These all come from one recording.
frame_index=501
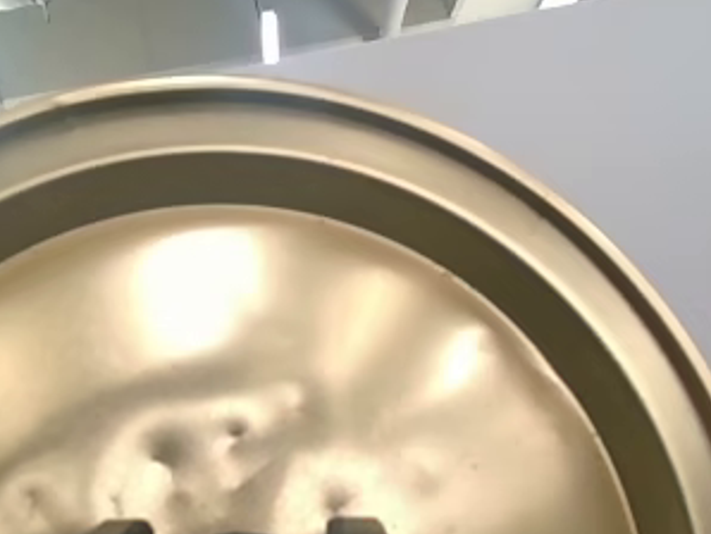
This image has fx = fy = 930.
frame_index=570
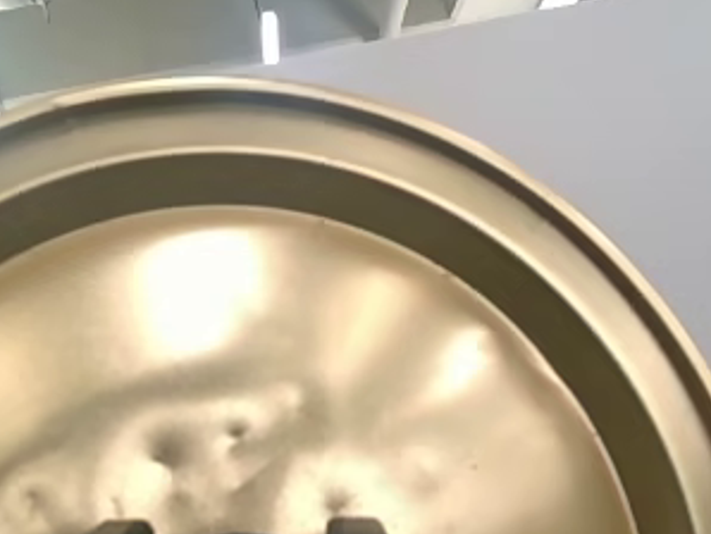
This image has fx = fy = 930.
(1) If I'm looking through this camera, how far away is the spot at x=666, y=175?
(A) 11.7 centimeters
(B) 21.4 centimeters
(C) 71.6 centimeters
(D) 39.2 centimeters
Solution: D
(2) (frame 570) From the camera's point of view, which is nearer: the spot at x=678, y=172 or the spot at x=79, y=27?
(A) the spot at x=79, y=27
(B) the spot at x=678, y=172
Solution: B
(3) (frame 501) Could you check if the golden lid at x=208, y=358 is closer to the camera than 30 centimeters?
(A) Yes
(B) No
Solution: A
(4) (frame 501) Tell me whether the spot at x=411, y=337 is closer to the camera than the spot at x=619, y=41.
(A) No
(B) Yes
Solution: B
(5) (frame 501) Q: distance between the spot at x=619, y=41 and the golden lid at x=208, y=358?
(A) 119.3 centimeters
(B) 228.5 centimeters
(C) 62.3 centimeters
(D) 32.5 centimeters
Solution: D
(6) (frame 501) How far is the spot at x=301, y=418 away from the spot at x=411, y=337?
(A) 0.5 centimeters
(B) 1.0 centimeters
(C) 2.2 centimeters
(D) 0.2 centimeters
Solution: C
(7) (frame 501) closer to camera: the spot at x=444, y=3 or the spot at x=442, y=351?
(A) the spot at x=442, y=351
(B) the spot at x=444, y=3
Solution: A
